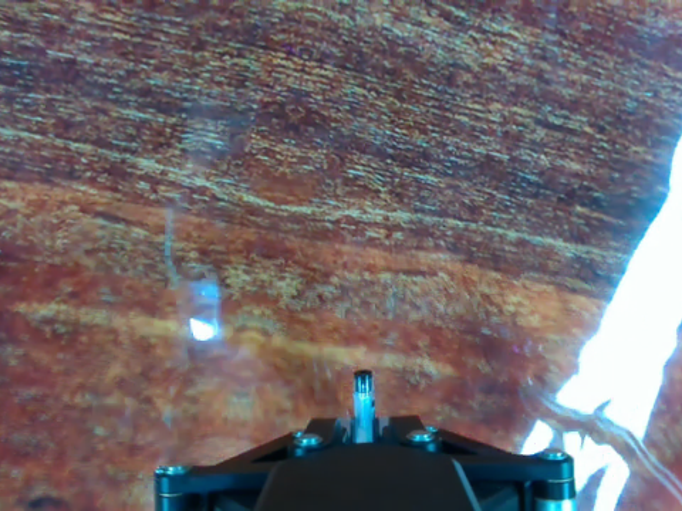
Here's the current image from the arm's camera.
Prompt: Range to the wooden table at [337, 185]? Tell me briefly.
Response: Roughly 27.1 cm from the viewpoint.

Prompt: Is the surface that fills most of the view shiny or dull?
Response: It is shiny, with a bright glare reflecting off it on the right.

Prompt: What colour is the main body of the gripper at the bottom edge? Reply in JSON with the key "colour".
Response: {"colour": "black"}

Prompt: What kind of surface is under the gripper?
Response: A wood-grained surface is under the gripper.

